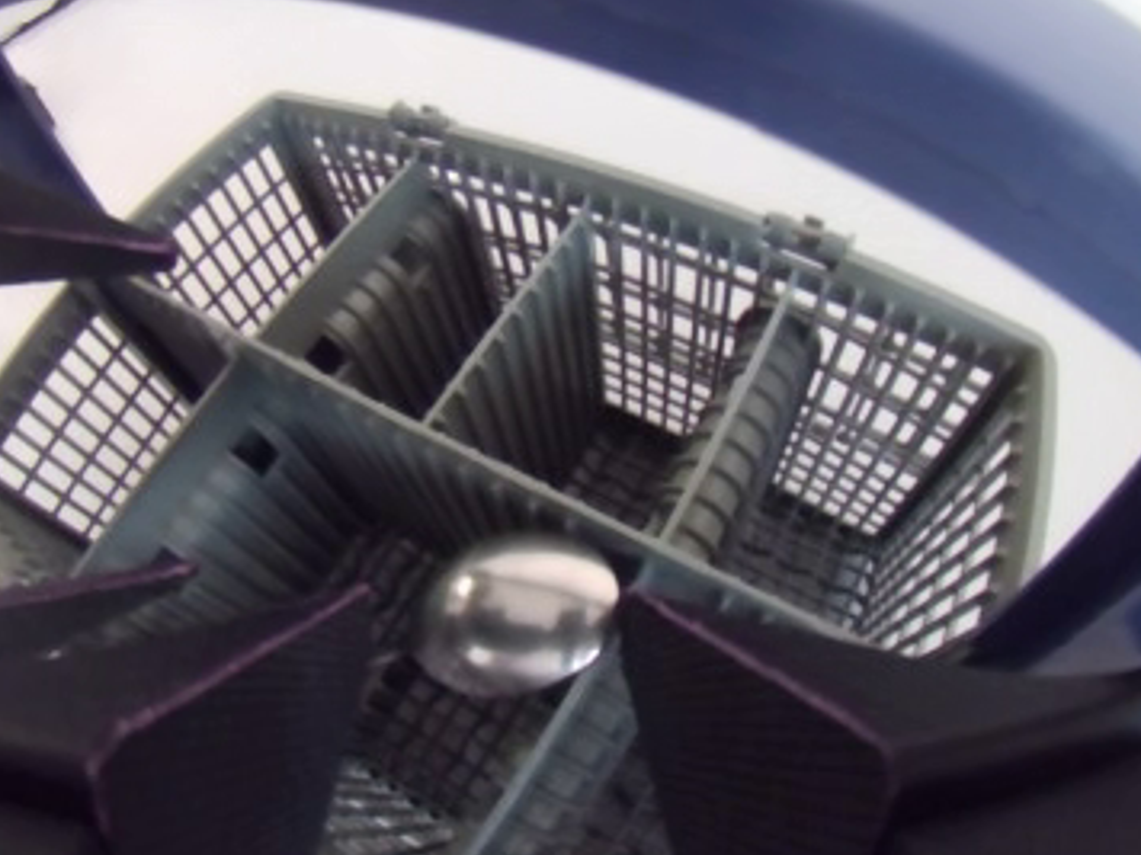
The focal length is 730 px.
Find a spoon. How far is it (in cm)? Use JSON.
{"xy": [511, 616], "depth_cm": 11.6}
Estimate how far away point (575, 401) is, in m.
0.209
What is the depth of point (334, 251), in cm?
17.1
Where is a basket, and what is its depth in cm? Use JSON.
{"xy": [796, 389], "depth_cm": 15.0}
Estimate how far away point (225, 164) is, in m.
0.192
